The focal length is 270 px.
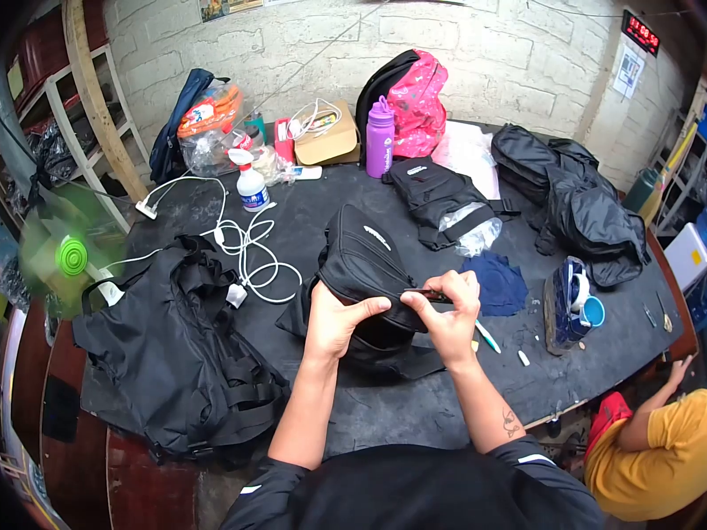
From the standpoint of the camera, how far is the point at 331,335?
0.288 m

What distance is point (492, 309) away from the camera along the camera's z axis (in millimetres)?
545

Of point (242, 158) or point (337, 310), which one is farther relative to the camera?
point (242, 158)

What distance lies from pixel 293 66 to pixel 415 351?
1.134 metres

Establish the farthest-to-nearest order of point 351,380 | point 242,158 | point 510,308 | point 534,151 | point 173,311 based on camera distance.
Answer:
point 534,151
point 242,158
point 510,308
point 351,380
point 173,311

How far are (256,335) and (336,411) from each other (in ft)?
0.741

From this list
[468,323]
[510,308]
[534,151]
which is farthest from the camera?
[534,151]

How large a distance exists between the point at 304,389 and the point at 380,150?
655 mm

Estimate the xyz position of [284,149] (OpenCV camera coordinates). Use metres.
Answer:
(-0.222, -0.366, 0.792)

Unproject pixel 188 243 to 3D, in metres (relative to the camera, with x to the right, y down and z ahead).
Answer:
(-0.317, -0.040, 0.453)

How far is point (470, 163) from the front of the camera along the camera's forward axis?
0.747 m

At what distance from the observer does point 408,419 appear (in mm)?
429

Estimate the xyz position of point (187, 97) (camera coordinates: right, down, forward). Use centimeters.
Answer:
(-54.9, -54.2, 64.0)

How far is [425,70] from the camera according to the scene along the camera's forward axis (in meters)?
0.605

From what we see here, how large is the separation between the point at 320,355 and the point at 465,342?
0.551 feet

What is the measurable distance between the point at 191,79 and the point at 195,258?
72.4 cm

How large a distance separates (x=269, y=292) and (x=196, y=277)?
0.673 ft

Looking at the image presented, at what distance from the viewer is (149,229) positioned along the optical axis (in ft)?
2.311

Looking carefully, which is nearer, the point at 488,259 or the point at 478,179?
the point at 488,259

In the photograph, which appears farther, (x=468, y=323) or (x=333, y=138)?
(x=333, y=138)

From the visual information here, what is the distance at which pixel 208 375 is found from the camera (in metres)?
0.291

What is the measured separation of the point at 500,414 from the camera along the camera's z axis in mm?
294

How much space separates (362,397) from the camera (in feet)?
1.490
